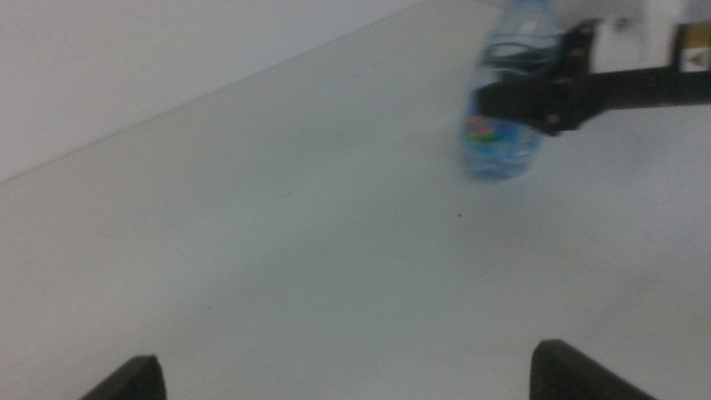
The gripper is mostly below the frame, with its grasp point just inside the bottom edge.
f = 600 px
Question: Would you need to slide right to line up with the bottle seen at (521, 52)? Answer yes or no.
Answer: yes

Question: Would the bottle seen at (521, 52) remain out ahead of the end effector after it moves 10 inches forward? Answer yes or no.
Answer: yes

